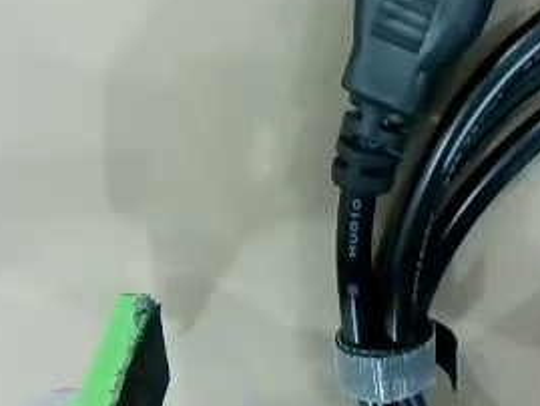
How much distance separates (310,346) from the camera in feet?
0.517

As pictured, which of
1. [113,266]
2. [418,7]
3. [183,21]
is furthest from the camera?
[113,266]

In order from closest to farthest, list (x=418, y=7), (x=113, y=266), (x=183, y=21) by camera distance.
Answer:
(x=418, y=7) < (x=183, y=21) < (x=113, y=266)

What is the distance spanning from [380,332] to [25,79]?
88mm

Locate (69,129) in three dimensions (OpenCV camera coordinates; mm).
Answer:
(-42, -15, 147)

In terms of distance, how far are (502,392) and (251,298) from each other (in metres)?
0.061

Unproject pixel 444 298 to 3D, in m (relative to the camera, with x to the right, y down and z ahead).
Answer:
(0.036, 0.020, 0.148)

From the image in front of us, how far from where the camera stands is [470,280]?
0.146 m

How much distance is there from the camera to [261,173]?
14.4cm

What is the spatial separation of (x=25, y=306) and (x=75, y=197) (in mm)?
34

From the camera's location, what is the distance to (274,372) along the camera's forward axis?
0.162m

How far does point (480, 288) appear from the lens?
14.6cm

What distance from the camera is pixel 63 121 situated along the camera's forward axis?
0.147 meters

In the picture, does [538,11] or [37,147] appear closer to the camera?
[538,11]

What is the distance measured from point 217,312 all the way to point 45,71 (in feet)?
0.207

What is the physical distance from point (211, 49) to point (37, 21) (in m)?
0.037

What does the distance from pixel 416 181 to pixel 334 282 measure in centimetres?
3.4

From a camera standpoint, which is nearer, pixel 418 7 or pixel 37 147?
pixel 418 7

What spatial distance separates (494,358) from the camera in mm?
152

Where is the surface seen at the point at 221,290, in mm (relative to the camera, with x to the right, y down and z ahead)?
(-10, 19, 156)

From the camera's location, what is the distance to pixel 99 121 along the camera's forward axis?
145 millimetres

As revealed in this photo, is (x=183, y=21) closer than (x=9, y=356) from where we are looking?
Yes

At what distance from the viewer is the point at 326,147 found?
0.459 feet
